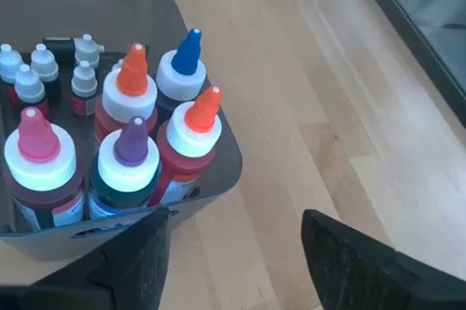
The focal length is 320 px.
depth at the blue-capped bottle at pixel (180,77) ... 18.0 cm
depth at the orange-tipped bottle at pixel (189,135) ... 15.2 cm
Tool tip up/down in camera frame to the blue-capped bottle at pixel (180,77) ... Up
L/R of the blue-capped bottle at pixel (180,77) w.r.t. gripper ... Left
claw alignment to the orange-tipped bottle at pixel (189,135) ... 1.9 cm to the left; 2.1 cm up
